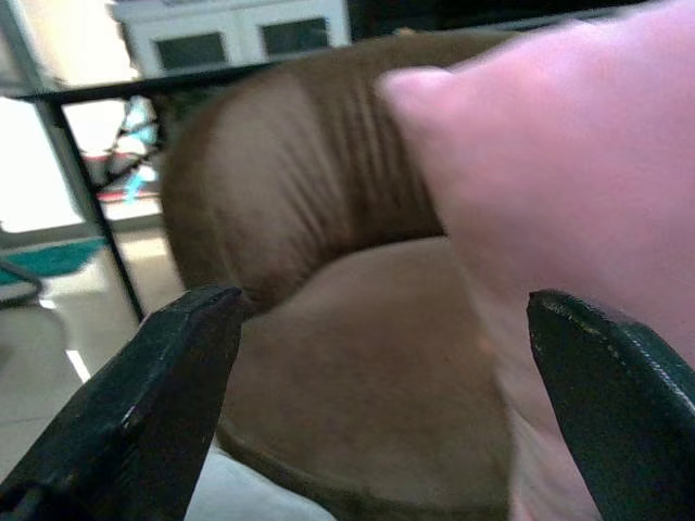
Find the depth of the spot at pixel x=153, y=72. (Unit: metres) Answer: 1.415 m or so.
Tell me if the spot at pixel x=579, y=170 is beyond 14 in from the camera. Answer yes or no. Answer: no
